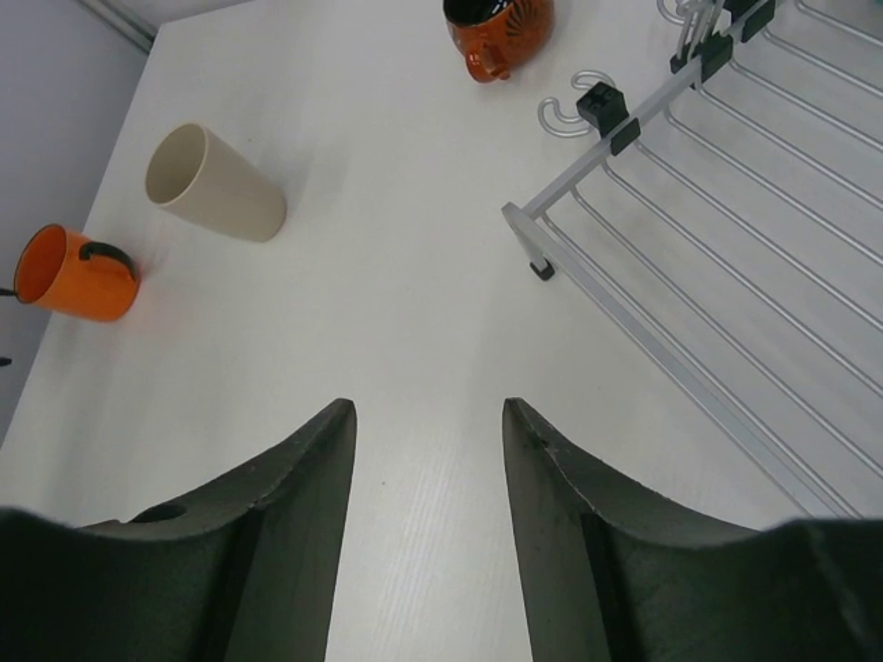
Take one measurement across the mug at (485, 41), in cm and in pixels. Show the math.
Physical span ≈ 7.0 cm
Endpoints: (454, 41), (544, 41)
Apparent span = 544 - 454 = 90 px
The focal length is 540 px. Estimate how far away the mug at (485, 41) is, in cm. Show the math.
Depth = focal length · physical span / apparent span = 540 · 7.0 / 90 = 42.0 cm
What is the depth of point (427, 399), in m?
0.395
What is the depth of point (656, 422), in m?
0.319
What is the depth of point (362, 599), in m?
0.376
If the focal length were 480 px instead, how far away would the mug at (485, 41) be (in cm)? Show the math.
Depth = focal length · physical span / apparent span = 480 · 7.0 / 90 = 37.3 cm
